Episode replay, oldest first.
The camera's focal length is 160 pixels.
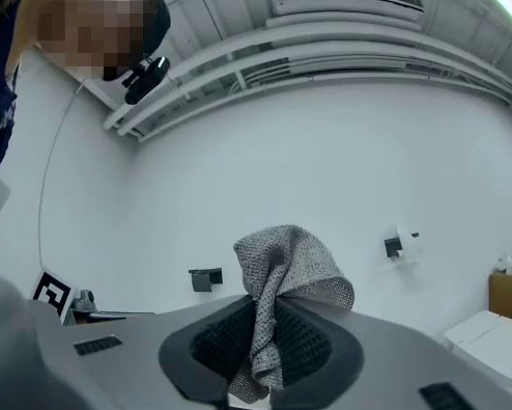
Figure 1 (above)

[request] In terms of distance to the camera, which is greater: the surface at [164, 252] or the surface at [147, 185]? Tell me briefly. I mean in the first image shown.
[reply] I'd go with the surface at [147, 185].
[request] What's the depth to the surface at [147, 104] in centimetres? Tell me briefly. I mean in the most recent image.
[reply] About 143.6 centimetres from the camera.
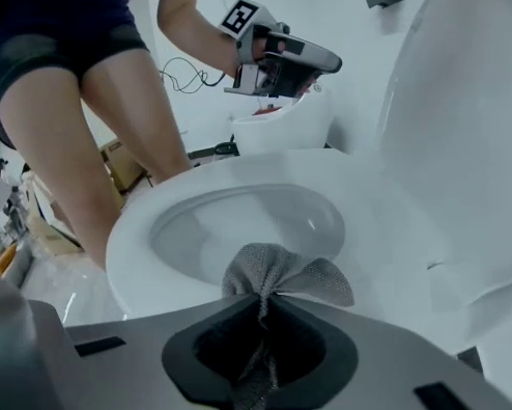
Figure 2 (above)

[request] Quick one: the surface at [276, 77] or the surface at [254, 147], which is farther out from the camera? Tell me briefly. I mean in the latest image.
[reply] Farther: the surface at [254, 147]
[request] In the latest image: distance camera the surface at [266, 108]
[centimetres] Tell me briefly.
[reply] That's 146.0 centimetres.
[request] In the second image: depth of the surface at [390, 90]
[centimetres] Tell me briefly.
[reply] Its depth is about 21.3 centimetres.
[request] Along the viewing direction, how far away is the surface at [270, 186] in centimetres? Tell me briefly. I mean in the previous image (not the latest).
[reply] The surface at [270, 186] sits about 105.9 centimetres away.
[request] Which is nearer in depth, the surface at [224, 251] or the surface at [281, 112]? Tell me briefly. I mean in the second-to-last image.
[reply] The surface at [224, 251] is the nearer one.
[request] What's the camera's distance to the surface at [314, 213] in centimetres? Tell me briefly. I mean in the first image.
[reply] 91.7 centimetres.
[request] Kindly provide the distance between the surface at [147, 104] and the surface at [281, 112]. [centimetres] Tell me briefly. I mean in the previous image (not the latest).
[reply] roughly 148.4 centimetres
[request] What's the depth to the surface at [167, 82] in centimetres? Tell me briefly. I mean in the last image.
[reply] Roughly 138.7 centimetres.
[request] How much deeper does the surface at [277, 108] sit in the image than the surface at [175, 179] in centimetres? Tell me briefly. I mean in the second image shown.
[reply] I'd say 103.0 centimetres.
